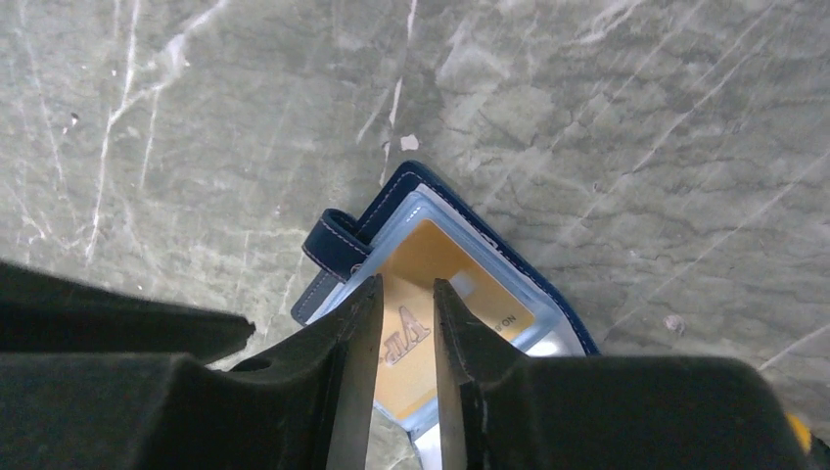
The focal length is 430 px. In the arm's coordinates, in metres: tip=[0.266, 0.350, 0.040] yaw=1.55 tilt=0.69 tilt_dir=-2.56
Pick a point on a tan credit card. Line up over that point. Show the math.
Tan credit card: at (428, 257)
Where the gripper would land: (418, 275)
Error right in the picture ≈ 0.004 m
Error up in the picture ≈ 0.008 m
Picture right, in the arm's axes = (cos(yaw), sin(yaw)) = (cos(1.55), sin(1.55)) = (0.021, 1.000)
Picture up, in the arm's axes = (-sin(yaw), cos(yaw)) = (-1.000, 0.021)
Move = error right × picture right + error up × picture up = 0.004 × (0.021, 1.000) + 0.008 × (-1.000, 0.021) = (-0.008, 0.004) m
Target = tip + move = (0.266, 0.350) + (-0.008, 0.004) = (0.258, 0.354) m
Length of the move = √((-0.008)² + 0.004²) = 0.009 m
Already lined up (within 0.02 m)? 0.009 < 0.02, so yes
